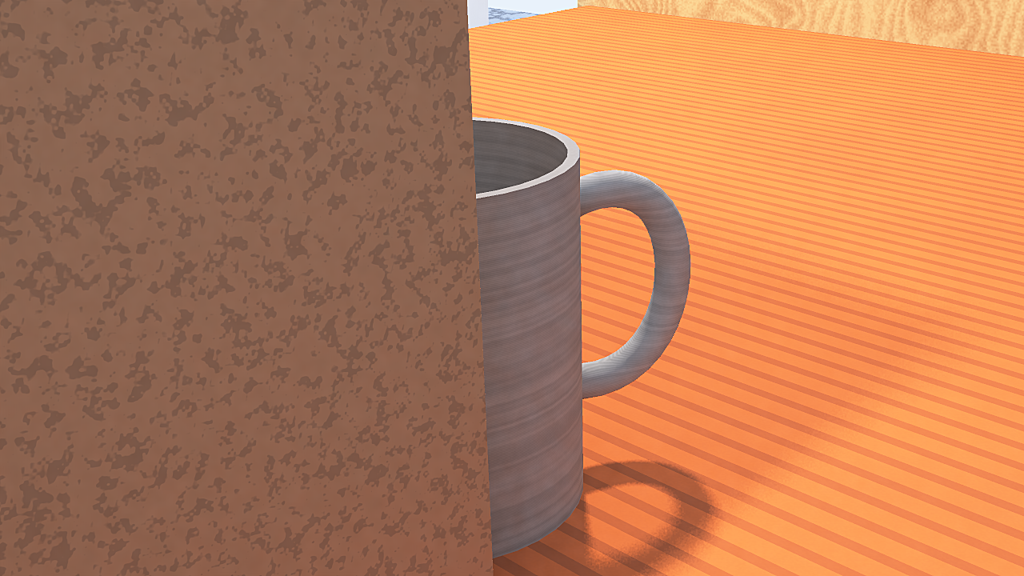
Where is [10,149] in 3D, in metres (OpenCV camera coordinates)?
(-0.066, -0.018, 0.154)

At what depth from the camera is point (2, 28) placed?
149 mm

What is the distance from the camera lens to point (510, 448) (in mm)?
282

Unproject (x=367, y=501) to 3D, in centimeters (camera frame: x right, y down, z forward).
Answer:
(-2.6, 3.8, 20.9)

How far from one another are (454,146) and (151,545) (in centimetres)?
8.1

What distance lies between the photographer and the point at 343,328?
19.6cm

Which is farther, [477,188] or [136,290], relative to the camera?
[477,188]

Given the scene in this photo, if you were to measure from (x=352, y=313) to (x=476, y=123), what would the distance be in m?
0.135

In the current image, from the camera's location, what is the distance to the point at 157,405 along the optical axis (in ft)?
0.583

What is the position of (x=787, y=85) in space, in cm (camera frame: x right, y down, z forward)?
(17.8, -13.1, 76.1)

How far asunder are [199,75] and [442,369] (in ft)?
0.232

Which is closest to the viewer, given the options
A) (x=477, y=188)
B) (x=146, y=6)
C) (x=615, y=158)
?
(x=146, y=6)

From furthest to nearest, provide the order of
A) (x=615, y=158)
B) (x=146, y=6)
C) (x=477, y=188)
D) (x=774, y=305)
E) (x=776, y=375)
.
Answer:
(x=615, y=158)
(x=774, y=305)
(x=776, y=375)
(x=477, y=188)
(x=146, y=6)

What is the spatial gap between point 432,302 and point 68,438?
6.5 cm

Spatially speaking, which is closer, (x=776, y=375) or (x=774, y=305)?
(x=776, y=375)

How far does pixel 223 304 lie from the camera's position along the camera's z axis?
0.591 ft

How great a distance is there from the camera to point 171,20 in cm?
16.3

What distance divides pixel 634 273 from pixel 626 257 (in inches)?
0.71

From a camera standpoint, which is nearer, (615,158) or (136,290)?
(136,290)

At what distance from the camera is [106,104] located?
0.525 ft

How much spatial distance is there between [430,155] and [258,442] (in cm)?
5.5

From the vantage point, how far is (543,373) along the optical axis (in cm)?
28.2

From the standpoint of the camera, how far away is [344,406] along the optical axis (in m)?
0.200
